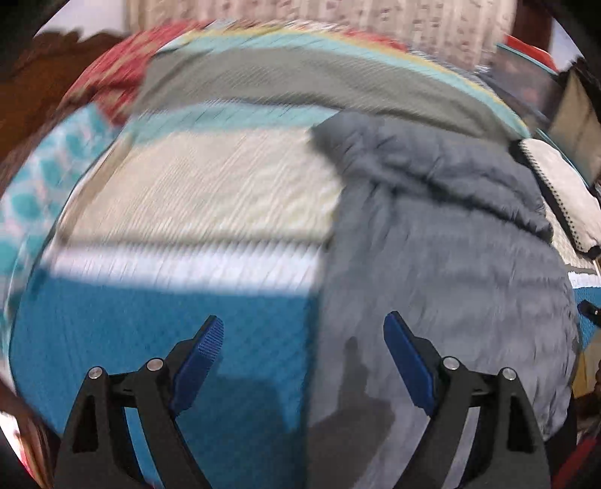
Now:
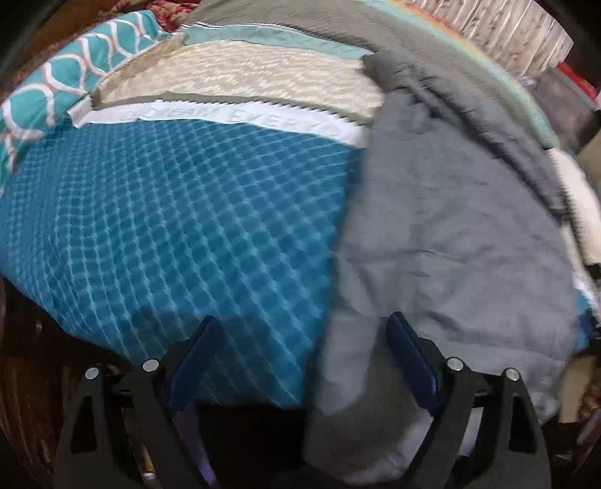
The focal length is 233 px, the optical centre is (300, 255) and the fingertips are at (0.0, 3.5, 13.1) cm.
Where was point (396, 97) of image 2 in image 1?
[352, 191]
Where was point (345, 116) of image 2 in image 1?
[300, 243]
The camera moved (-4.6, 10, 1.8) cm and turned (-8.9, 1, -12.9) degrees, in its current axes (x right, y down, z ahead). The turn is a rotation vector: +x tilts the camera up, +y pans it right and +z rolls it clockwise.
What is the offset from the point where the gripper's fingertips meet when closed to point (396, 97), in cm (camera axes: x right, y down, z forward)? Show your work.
In image 1: (352, 191)
Lens distortion: too large to triangulate
Depth ≈ 21.1 cm
Right of the camera ≈ 11.4 cm
Down from the camera ≈ -18.7 cm
Offset = (right, down, depth) - fingertips = (11.4, -18.7, 21.1) - (0.0, 3.5, 13.1) = (11.4, -22.2, 8.0) cm
Between the fingers? no
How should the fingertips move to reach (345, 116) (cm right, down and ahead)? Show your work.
In image 1: (300, 243)
Lens distortion: too large to triangulate
Depth ≈ 21.6 cm
Right of the camera ≈ 4.9 cm
Down from the camera ≈ -15.0 cm
Offset = (right, down, depth) - fingertips = (4.9, -15.0, 21.6) - (0.0, 3.5, 13.1) = (4.9, -18.5, 8.5) cm
Between the fingers? no
